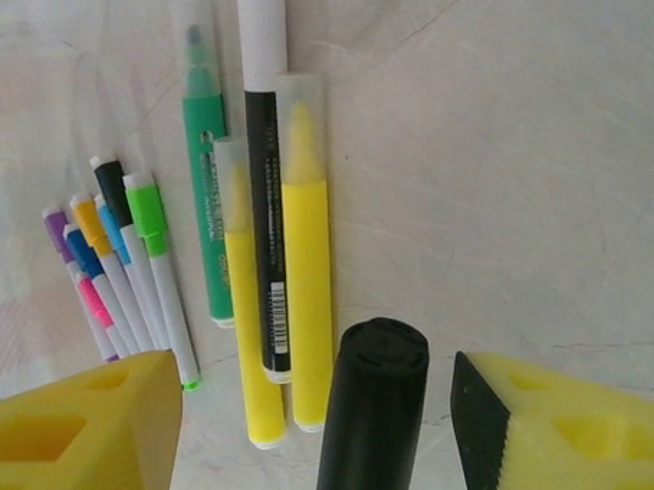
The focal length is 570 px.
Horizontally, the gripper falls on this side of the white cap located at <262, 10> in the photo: right
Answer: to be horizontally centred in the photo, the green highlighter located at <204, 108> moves right.
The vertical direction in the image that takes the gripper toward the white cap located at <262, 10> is up.
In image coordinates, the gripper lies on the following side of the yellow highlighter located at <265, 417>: right.
